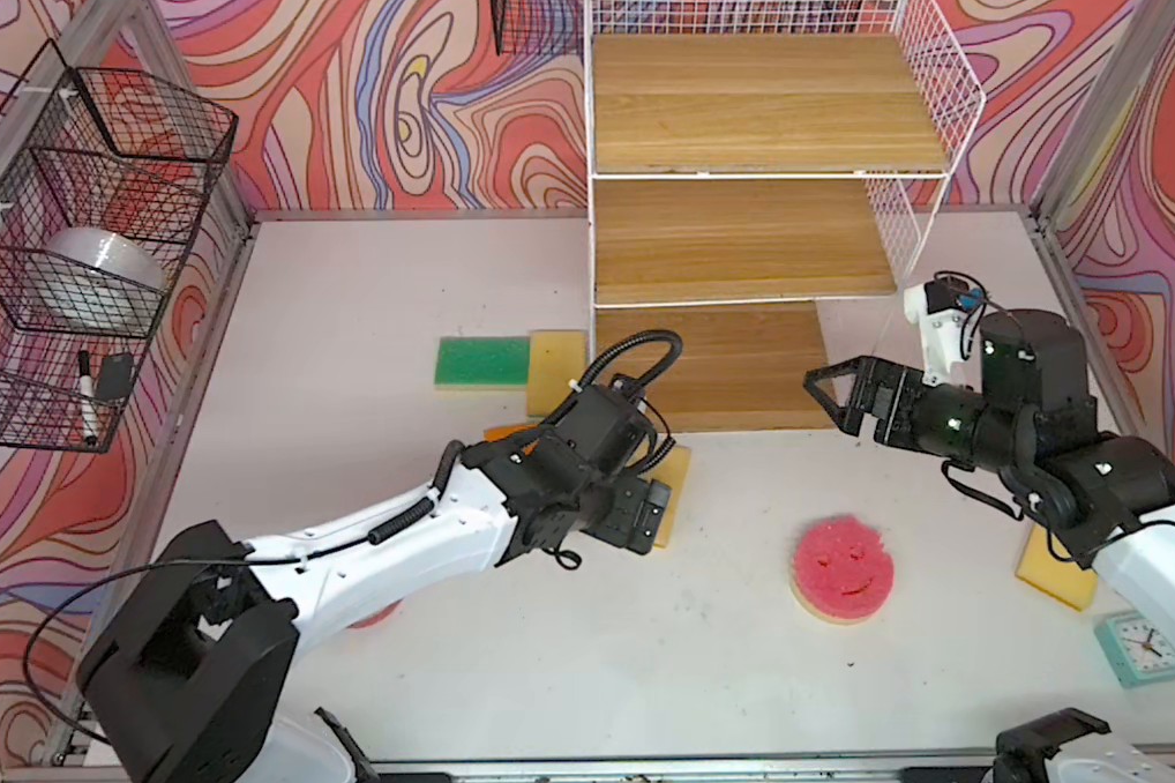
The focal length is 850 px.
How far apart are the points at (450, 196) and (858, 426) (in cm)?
75.4
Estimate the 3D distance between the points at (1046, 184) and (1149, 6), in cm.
29.4
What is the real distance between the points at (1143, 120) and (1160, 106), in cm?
2.7
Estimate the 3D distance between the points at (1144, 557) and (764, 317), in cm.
61.6
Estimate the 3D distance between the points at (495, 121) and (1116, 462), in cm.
86.1
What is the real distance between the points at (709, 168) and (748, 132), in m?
0.05
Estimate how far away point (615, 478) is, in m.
0.69
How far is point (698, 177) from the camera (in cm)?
70.1
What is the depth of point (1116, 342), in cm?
113.3
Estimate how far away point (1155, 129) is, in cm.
106.1
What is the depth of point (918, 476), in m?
0.98
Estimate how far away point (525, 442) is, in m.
0.69
